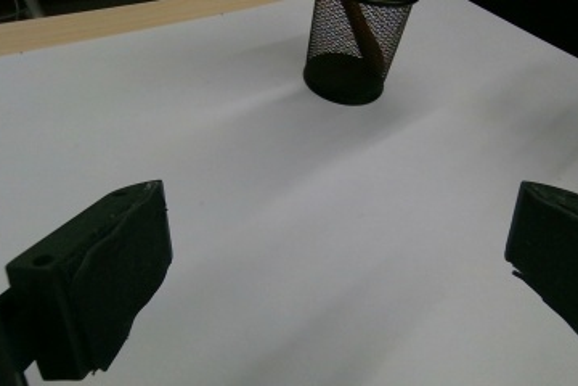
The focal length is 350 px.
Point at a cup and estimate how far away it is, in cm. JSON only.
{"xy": [355, 49], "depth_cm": 29.4}
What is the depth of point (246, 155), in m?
0.272
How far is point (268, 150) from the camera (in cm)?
27.9
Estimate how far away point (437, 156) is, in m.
0.308
